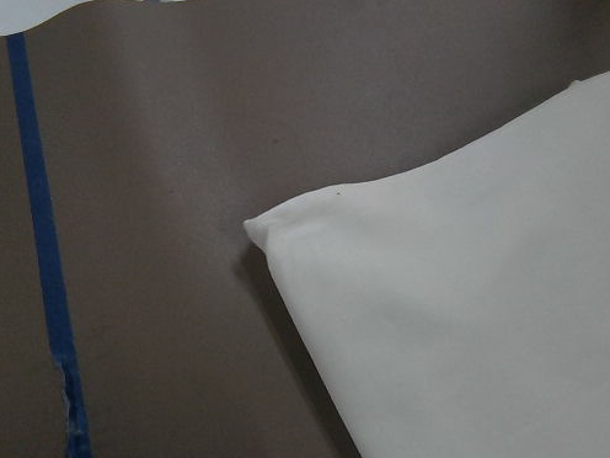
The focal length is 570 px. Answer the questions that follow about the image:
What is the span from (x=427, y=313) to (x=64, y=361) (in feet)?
0.527

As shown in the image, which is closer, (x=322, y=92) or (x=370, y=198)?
(x=370, y=198)

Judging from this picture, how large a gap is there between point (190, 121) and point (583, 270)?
212 mm

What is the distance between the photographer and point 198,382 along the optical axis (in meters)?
0.240

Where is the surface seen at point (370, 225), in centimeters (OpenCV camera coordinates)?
(3.2, -0.1, 28.2)

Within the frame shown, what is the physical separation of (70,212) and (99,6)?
13.4cm

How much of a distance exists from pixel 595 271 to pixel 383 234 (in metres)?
0.102

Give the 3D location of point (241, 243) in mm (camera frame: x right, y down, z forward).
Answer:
(-30, 7, 273)

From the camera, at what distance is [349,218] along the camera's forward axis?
284mm

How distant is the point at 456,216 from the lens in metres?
0.288

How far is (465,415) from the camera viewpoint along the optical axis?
240 mm

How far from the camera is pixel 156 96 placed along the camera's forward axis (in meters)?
0.312

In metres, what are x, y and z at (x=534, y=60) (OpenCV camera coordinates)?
(0.136, -0.100, 0.345)

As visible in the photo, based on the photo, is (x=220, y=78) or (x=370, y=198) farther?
(x=220, y=78)

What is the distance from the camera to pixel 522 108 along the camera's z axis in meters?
0.326

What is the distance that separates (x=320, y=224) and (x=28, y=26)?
13.65 inches

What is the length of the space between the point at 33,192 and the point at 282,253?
12.6cm

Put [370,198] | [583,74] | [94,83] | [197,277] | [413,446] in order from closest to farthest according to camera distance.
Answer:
[413,446]
[197,277]
[370,198]
[94,83]
[583,74]

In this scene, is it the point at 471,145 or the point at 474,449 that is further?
the point at 471,145

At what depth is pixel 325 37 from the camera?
0.343 meters

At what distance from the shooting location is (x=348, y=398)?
240mm

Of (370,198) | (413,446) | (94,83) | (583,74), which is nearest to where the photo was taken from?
(413,446)

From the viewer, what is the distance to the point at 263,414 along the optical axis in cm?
23.6
